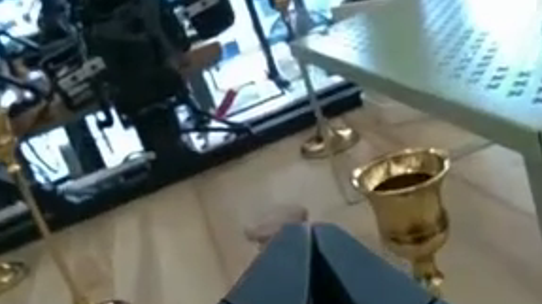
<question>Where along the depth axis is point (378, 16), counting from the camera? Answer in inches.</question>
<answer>19.0</answer>
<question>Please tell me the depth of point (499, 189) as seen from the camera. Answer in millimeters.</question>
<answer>481</answer>
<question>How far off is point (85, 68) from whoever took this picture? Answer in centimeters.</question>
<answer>57.2</answer>
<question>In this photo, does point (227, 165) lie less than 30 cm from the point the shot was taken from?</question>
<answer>No.</answer>
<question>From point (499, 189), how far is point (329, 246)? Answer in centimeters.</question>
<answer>42.4</answer>
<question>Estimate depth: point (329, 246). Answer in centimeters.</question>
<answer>9.3</answer>
